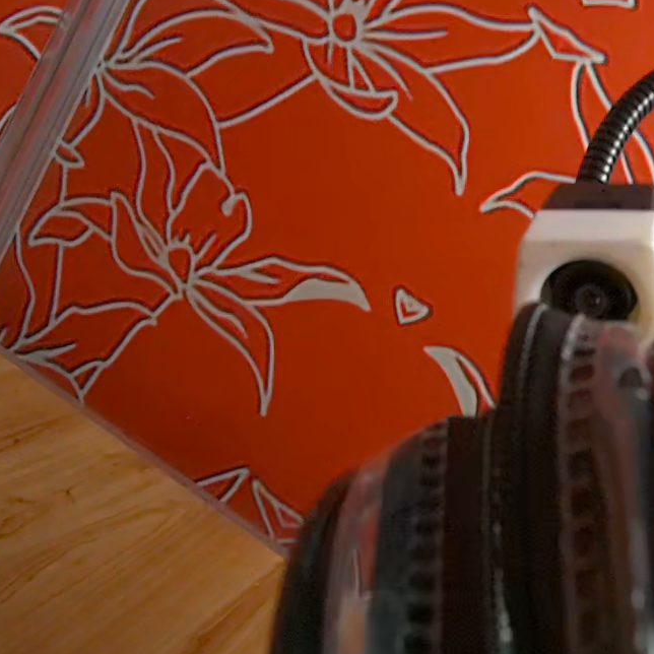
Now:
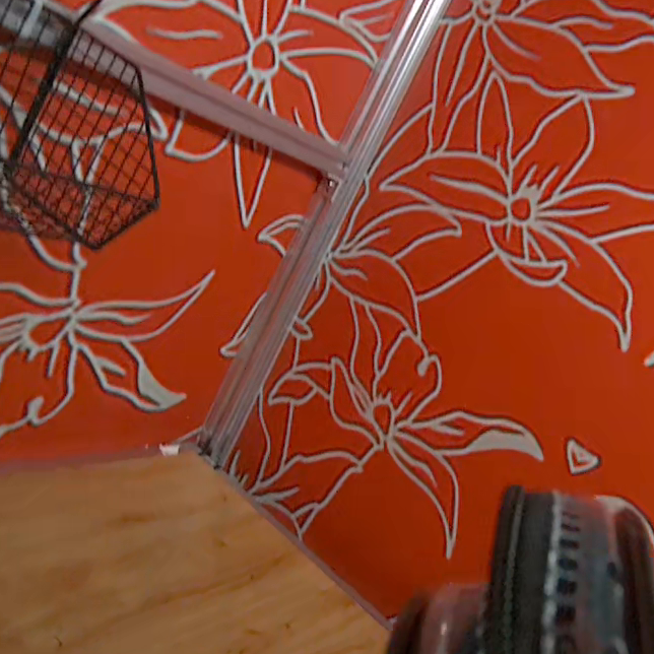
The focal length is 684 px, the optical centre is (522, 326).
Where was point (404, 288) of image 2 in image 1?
[203, 112]
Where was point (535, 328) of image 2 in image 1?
[361, 166]
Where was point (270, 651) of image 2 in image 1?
[45, 520]
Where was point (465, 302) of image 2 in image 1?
[278, 132]
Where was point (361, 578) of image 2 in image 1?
[160, 441]
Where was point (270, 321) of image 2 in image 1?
[25, 142]
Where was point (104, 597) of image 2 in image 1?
out of view
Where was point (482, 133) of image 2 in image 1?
out of view
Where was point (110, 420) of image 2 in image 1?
out of view
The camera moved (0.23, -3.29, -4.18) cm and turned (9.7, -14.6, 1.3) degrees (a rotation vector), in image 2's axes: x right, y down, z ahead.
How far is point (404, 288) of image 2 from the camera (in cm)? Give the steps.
Match in image 1: (203, 112)
Lens distortion: small, but non-square pixels can throw off triangulation
Depth ~ 87.8 cm
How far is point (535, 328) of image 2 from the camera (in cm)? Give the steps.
Match in image 1: (361, 166)
Lens distortion: small, but non-square pixels can throw off triangulation
Depth ~ 81.3 cm
